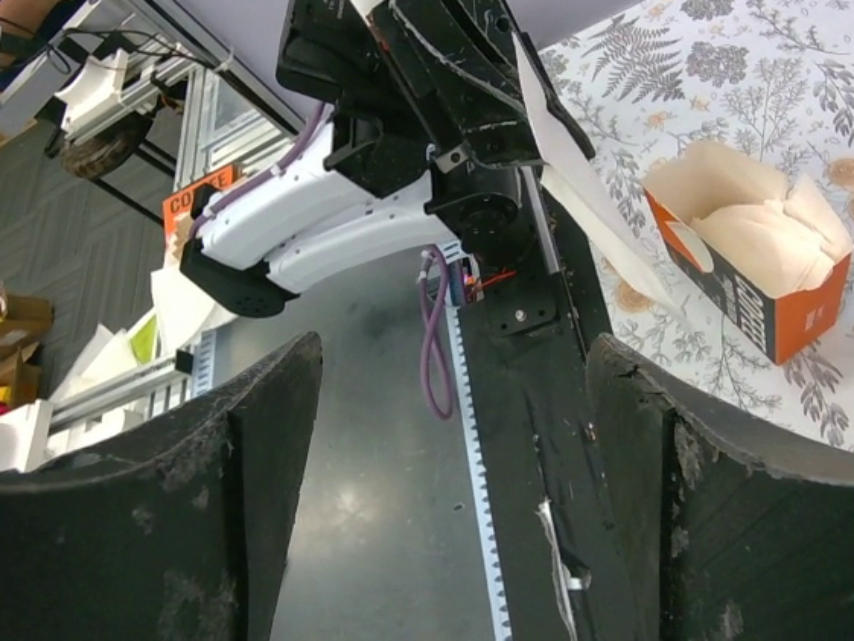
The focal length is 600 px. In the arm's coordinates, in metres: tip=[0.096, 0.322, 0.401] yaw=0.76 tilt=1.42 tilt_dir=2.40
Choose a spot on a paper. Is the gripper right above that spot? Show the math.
Paper: pixel (570, 177)
Going straight down, the gripper lands at: (681, 525)
Offset right in the image: about 0.016 m (as if seen from straight overhead; perspective puts the point's pixel left of the landing spot)
Offset up in the image: about 0.114 m
Image right, in the arm's axes = (cos(yaw), sin(yaw)) = (cos(0.76), sin(0.76)) = (0.725, 0.689)
Image up, in the arm's axes = (-sin(yaw), cos(yaw)) = (-0.689, 0.725)
Move = offset right * image right + offset up * image up = 0.016 * (0.725, 0.689) + 0.114 * (-0.689, 0.725) = (-0.067, 0.094) m
Target = tip + move = (0.096, 0.322) + (-0.067, 0.094) = (0.029, 0.416) m
Length of the move = sqrt((-0.067)^2 + 0.094^2) = 0.115 m
Lined up (within 0.02 m)? 0.115 >= 0.02, so no
